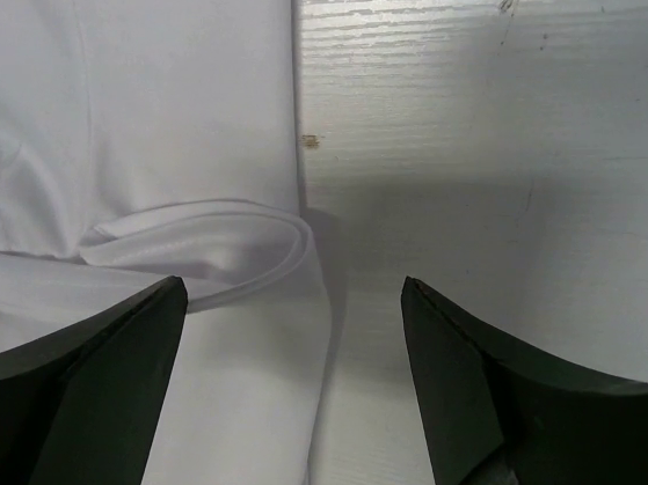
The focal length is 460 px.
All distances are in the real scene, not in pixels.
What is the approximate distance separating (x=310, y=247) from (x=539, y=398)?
11.9cm

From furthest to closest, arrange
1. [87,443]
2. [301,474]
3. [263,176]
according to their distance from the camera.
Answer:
[301,474] > [263,176] > [87,443]

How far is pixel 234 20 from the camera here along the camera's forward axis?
150 millimetres

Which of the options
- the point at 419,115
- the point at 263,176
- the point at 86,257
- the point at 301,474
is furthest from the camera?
the point at 301,474

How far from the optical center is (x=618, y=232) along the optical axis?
143mm

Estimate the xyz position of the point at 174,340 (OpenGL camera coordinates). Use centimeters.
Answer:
(-4.6, -3.0, -13.7)

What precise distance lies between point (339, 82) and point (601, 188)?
3.45 inches

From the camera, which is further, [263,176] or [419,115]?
[263,176]

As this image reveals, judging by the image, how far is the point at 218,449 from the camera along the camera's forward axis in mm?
239

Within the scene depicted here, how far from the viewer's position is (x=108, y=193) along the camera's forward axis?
0.191 metres

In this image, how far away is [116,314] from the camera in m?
0.106

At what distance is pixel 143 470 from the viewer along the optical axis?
114 mm

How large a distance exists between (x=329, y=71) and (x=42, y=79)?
0.122m

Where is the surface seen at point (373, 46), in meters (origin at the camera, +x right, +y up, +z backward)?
(0.016, 0.061, -0.141)

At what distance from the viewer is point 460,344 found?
9.4cm

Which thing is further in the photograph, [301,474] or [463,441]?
[301,474]

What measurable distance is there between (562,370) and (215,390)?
0.587 ft

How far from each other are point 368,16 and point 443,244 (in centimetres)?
7.9

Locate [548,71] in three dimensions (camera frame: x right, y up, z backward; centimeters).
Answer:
(6.5, 4.9, -13.1)

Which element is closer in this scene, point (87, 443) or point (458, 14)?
point (87, 443)

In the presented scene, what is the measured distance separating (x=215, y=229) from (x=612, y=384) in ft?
0.472

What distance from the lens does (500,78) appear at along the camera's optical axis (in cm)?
13.5

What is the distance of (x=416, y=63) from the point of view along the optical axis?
14.0cm
